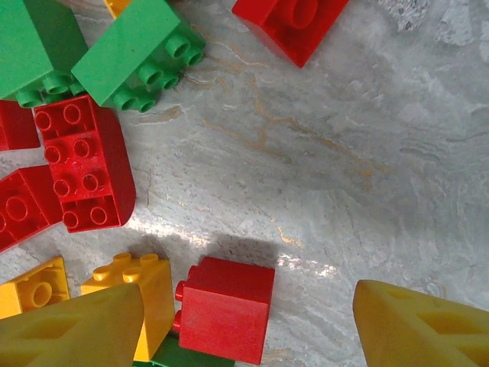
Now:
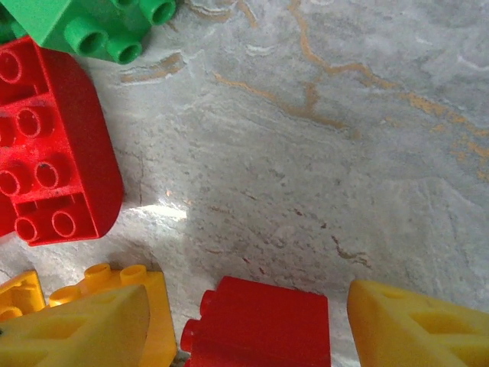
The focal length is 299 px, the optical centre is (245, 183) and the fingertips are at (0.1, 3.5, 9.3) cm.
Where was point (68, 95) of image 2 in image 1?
[106, 131]
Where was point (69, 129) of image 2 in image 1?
[106, 154]
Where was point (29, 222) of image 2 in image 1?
[73, 215]
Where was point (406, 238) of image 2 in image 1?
[323, 228]
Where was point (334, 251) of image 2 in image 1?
[278, 237]
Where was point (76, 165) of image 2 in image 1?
[109, 177]
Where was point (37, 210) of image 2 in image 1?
[77, 207]
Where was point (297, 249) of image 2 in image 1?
[255, 236]
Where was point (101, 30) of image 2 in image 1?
[135, 97]
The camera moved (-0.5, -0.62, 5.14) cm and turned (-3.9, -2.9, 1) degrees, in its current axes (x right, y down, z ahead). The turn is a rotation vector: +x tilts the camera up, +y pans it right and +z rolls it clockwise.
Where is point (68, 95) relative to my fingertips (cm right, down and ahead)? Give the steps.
Match in image 1: (106, 131)
Lens distortion: small
With the camera's turn undone = (106, 131) rotated by (3.9, 2.9, -1) degrees = (121, 113)
Parallax in x = 121 − 68 = 53 px
Pixels from centre = 121 − 245 = -124 px
Depth = (focal length × move right − pixels from centre × move ahead) ÷ parallax = (299 × (-0.5) − (-124) × 5.14) ÷ 53 = (-149.5 − (-637.36)) ÷ 53 = 487.86 ÷ 53 = 9.2 cm
Right of the camera = (x − centre x) × depth ÷ focal length = (68 − 245) × 9.2 ÷ 299 = -5.4 cm
Down from the camera = (y − centre y) × depth ÷ focal length = (95 − 183) × 9.2 ÷ 299 = -2.7 cm
From the fingertips = (right, down, depth) − fingertips = (-5.4, -2.7, 9.2) − (0.1, 3.5, 9.3) = (-5.5, -6.2, -0.1) cm
If I closed now, would that point be between the fingertips? no
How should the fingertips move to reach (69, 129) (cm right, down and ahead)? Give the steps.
Match in image 1: (106, 154)
Lens distortion: small
With the camera's turn undone = (106, 154) rotated by (3.9, 2.9, -1) degrees = (122, 136)
Parallax in x = 122 − 69 = 53 px
Pixels from centre = 122 − 245 = -123 px
Depth = (focal length × move right − pixels from centre × move ahead) ÷ parallax = (299 × (-0.5) − (-123) × 5.14) ÷ 53 = (-149.5 − (-632.22)) ÷ 53 = 482.72 ÷ 53 = 9.1 cm
Right of the camera = (x − centre x) × depth ÷ focal length = (69 − 245) × 9.1 ÷ 299 = -5.4 cm
Down from the camera = (y − centre y) × depth ÷ focal length = (129 − 183) × 9.1 ÷ 299 = -1.6 cm
From the fingertips = (right, down, depth) − fingertips = (-5.4, -1.6, 9.1) − (0.1, 3.5, 9.3) = (-5.5, -5.1, -0.2) cm
If I closed now, would that point be between the fingertips? no
